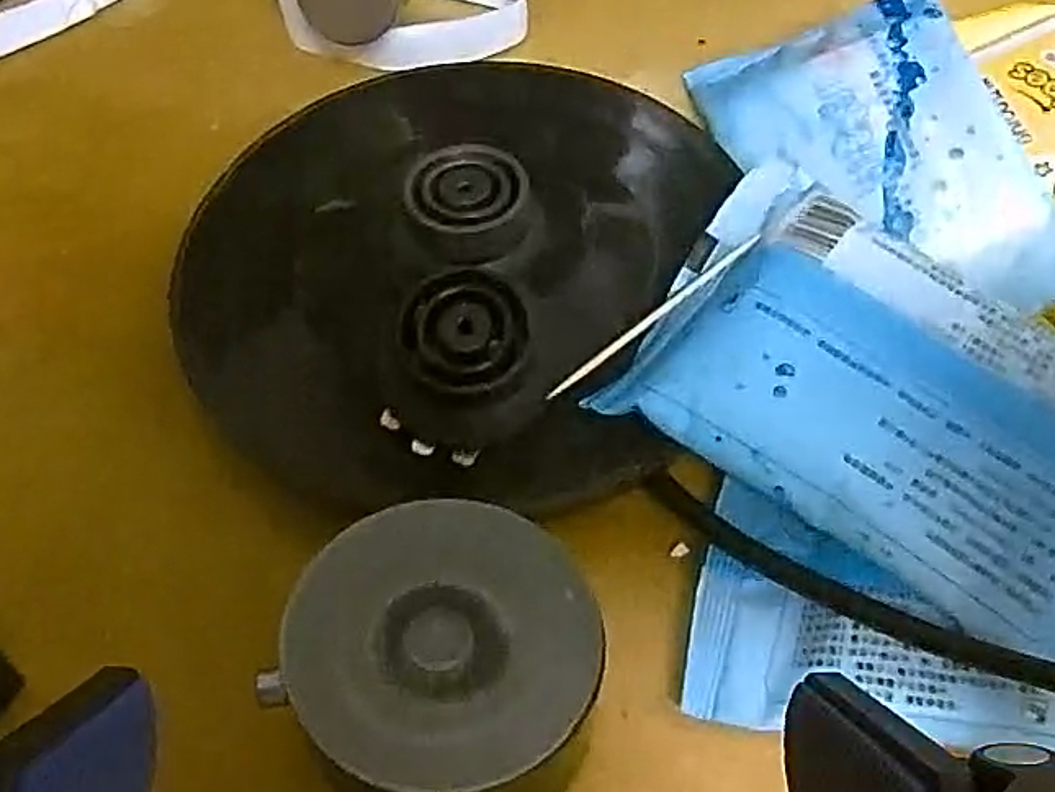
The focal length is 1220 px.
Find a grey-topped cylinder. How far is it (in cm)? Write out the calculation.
Pixel: (437, 637)
Edges: (313, 745), (590, 590)
Span in the image = √((590 - 313)² + (745 - 590)²) = 317 px
True span ≈ 5.2 cm
Distance from the camera = focal length · true span / span in the image = 1220 · 5.2 / 317 = 20.0 cm
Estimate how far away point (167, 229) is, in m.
0.302
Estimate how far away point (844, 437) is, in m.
0.234
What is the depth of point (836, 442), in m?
0.234
